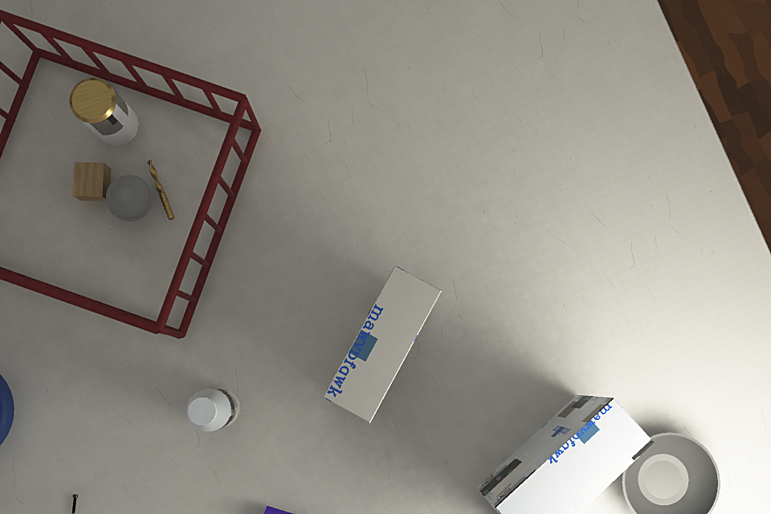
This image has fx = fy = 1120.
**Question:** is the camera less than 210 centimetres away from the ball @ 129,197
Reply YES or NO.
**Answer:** YES.

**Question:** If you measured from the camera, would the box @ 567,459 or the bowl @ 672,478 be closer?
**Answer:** The box.

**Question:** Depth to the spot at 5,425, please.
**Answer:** 133 centimetres.

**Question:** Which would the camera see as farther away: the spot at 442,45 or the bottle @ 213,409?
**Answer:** The spot at 442,45.

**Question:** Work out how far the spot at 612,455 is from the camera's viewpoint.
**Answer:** 116 centimetres.

